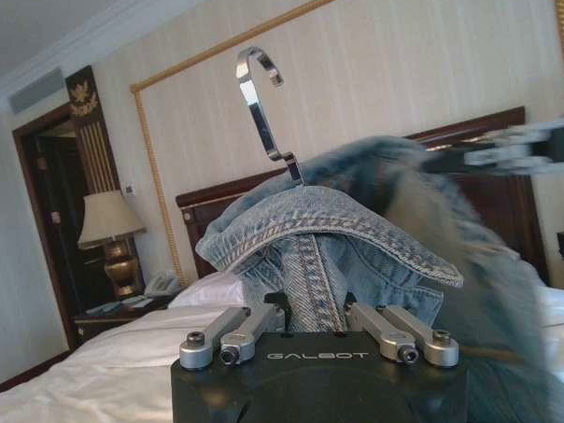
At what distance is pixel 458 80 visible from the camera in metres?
1.662

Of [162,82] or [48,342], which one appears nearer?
[162,82]

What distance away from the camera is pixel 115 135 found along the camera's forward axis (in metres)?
2.678

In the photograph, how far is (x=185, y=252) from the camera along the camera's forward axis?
2528 millimetres

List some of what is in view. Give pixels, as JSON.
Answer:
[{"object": "denim fold there", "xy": [313, 305]}]

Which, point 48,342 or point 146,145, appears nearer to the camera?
point 146,145

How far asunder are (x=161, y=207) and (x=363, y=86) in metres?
1.566

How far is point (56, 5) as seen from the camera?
2.322 metres

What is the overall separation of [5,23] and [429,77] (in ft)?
8.617

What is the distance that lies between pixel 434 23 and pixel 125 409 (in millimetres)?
1910

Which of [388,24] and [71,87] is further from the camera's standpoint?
[71,87]

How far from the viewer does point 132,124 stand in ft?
8.479

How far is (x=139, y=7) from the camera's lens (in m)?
2.386

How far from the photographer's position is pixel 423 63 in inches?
67.63

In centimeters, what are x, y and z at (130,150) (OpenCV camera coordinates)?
(-108.4, -43.2, 263.3)

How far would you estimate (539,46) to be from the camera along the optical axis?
151.2 centimetres

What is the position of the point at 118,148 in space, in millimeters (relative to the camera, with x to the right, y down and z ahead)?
(-1193, -455, 2683)

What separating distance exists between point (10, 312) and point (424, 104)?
349.6 cm
